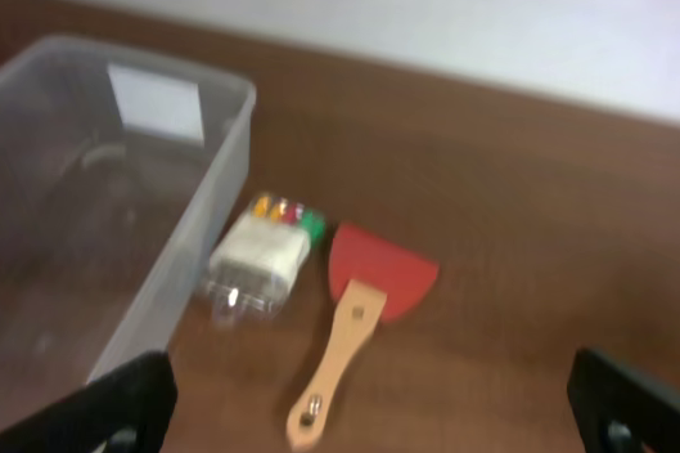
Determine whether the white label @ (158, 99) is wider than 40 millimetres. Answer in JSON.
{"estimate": true}
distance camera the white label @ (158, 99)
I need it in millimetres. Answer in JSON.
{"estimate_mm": 379}
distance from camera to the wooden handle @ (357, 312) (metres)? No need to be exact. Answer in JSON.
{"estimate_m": 0.34}
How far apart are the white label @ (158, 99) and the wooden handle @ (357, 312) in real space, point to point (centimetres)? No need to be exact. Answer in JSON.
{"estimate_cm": 26}
